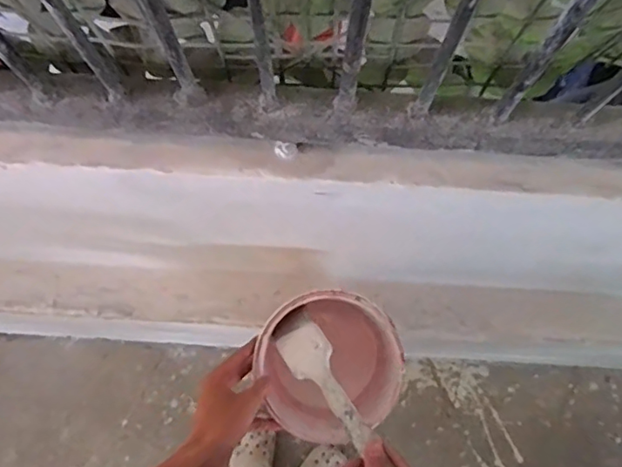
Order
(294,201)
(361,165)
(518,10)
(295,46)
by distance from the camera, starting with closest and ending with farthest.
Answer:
(518,10)
(295,46)
(361,165)
(294,201)

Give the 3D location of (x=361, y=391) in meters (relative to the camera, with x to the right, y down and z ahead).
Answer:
(0.069, 0.216, 0.758)

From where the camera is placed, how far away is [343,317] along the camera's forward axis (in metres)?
0.764

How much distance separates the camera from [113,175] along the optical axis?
444 millimetres

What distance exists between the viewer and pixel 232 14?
373 millimetres

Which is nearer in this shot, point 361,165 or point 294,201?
point 361,165

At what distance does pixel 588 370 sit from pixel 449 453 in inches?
15.76

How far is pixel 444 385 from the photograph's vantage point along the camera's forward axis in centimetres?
140.5

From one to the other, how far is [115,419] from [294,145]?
117.0 cm

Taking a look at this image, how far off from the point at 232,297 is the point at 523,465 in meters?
0.961

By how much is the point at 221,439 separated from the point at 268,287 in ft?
0.935

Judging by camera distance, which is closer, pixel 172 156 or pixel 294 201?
pixel 172 156

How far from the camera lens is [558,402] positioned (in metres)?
1.372

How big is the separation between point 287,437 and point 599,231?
95.8 centimetres

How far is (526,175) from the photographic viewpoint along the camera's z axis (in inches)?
17.00

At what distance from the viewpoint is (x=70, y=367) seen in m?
1.421

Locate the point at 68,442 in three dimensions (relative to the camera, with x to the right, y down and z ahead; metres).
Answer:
(-0.596, 0.513, 1.368)

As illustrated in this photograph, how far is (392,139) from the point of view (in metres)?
0.404

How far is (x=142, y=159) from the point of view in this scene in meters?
0.442

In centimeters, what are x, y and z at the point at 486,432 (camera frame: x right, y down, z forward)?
(43.5, 49.4, 138.0)

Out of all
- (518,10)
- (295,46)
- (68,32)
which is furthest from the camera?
(295,46)

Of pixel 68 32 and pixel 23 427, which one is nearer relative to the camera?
pixel 68 32

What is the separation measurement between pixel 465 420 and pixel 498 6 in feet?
4.045
